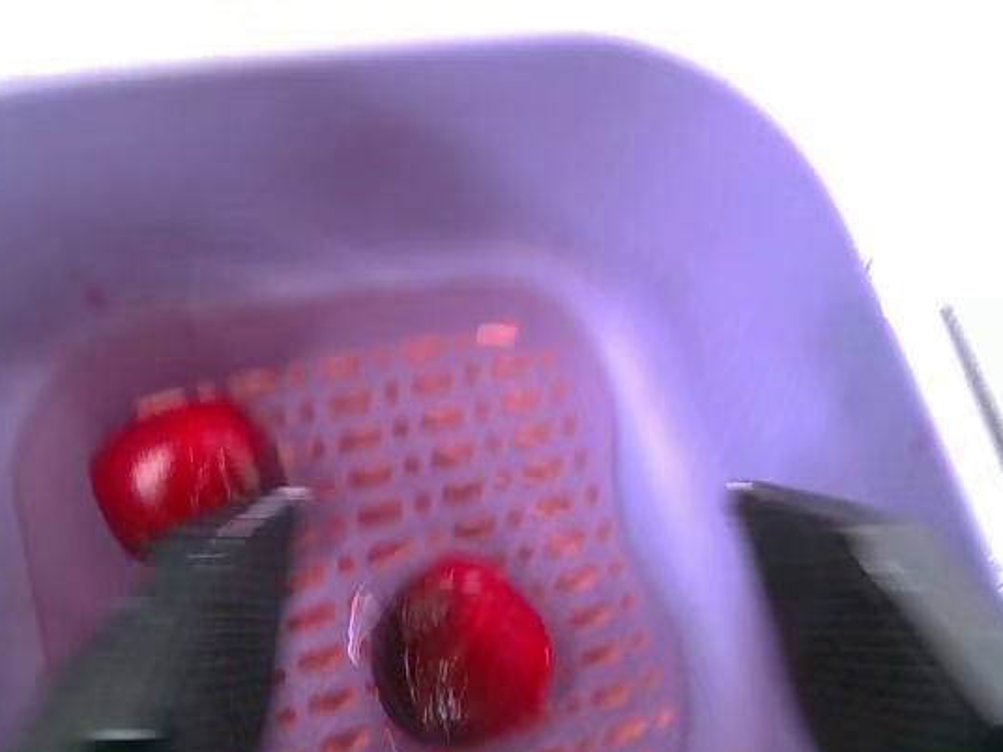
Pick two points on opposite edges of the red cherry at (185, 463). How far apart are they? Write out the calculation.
Actual size ≈ 2.9 cm
Opposite edges: (101, 506), (257, 428)
Apparent size = sqrt((257 - 101)^2 + (506 - 428)^2) = 174 px
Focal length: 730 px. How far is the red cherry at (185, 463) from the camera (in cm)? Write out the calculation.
Depth = focal length * actual size / apparent size = 730 * 2.9 / 174 = 12.2 cm
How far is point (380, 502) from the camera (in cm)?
14.4
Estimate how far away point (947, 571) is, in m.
0.07
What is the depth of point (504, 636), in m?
0.13
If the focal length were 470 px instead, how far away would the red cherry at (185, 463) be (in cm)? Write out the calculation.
Depth = focal length * actual size / apparent size = 470 * 2.9 / 174 = 7.8 cm
